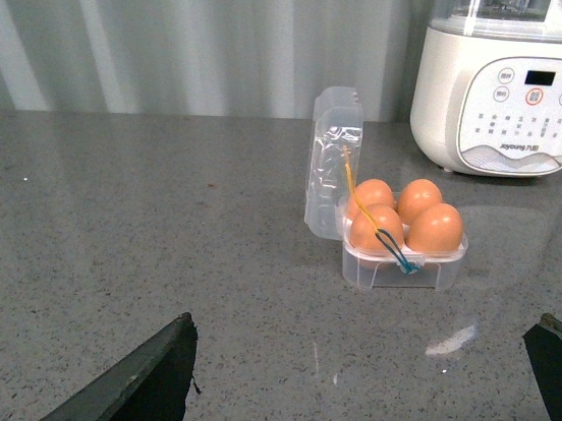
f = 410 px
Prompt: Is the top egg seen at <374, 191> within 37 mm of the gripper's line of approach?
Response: No.

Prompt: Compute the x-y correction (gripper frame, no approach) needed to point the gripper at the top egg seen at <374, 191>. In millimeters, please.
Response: right: 33 / down: 63

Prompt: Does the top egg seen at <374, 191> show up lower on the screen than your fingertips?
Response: No.

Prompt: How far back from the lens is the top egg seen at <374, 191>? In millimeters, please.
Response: 340

